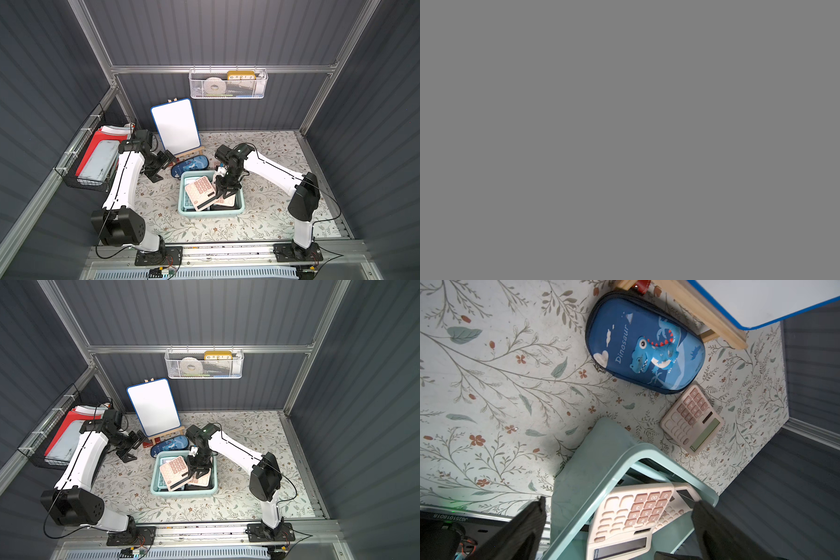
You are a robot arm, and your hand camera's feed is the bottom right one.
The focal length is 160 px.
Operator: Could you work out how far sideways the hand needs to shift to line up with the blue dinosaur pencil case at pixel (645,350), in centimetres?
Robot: Around 4.4 centimetres right.
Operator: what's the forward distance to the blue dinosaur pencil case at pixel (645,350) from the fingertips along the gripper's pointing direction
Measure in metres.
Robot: 0.196 metres more.
